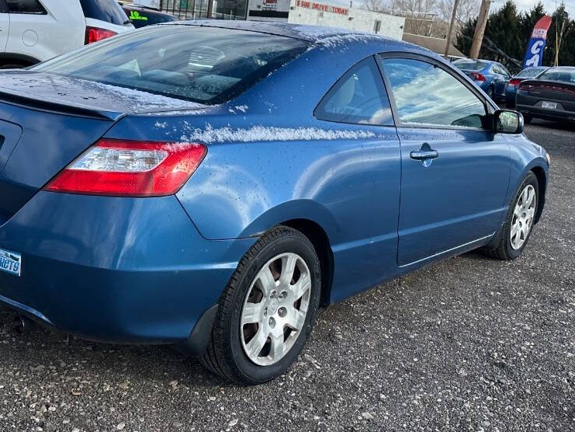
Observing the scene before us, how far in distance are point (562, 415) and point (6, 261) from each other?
240 cm

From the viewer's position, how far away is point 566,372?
3728 millimetres

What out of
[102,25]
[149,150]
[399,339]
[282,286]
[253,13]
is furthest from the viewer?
[253,13]

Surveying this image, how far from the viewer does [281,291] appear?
3.08m

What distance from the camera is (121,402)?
2.87 metres

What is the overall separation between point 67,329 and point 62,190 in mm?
504

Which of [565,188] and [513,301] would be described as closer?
[513,301]

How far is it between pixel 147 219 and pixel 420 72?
2.20m

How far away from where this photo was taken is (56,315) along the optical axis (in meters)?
2.57

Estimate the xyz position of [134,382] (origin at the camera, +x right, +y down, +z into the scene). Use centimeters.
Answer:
(-63, 69, 303)

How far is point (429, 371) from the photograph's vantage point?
3522mm

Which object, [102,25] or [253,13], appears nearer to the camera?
[102,25]

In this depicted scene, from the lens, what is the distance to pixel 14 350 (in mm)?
3137

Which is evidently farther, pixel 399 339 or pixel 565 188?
pixel 565 188

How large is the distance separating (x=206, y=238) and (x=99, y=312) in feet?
1.48

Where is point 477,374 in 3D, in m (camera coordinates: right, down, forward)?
(0.89, 0.75, 3.56)

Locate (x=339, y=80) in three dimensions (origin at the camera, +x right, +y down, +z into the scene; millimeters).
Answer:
(237, -624, 3400)

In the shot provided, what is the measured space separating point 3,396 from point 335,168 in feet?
5.36

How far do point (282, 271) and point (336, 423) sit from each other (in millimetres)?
634

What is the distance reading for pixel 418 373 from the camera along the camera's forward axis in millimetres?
3487

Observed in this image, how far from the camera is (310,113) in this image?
3.18 m

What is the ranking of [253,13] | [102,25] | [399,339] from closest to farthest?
[399,339]
[102,25]
[253,13]

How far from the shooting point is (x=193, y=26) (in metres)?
3.93
